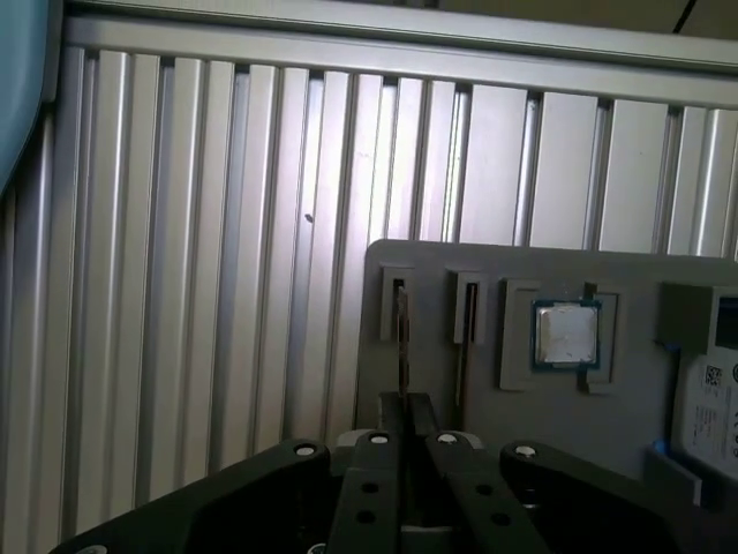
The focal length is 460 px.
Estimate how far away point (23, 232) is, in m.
0.24
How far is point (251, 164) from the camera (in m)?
0.24
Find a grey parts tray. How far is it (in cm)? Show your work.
Position in the image: (603, 414)
Edges: (359, 346), (676, 367)
Apparent span = sqrt((676 - 359)^2 + (367 - 346)^2) = 318 px
True span: about 17.3 cm
Depth = focal length * true span / apparent span = 460 * 17.3 / 318 = 25.0 cm
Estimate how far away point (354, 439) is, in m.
0.12
